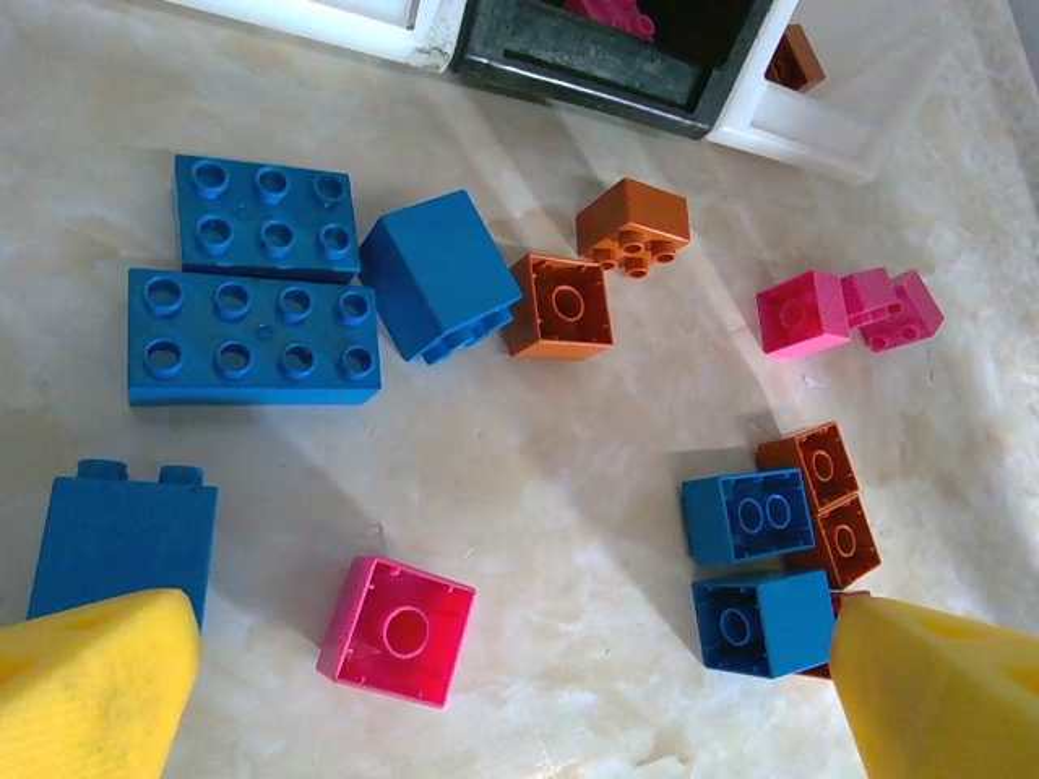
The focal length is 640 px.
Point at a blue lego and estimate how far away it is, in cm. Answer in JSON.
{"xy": [120, 536], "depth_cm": 13.3}
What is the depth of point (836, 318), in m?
0.28
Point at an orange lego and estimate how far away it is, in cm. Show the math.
Position in the image: (633, 228)
Edge pixels: (581, 212), (681, 246)
Size in pixels = √((681 - 581)² + (246 - 212)²) = 106 px
Physical size ≈ 4.1 cm
Depth = focal length · physical size / size in pixels = 640 · 4.1 / 106 = 24.8 cm
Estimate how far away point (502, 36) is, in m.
0.21
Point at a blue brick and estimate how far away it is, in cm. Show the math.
Position in the image: (445, 288)
Edge pixels: (401, 210), (472, 345)
Size in pixels = √((472 - 401)² + (345 - 210)²) = 153 px
Physical size ≈ 4.4 cm
Depth = focal length · physical size / size in pixels = 640 · 4.4 / 153 = 18.4 cm
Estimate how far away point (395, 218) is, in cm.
18.3
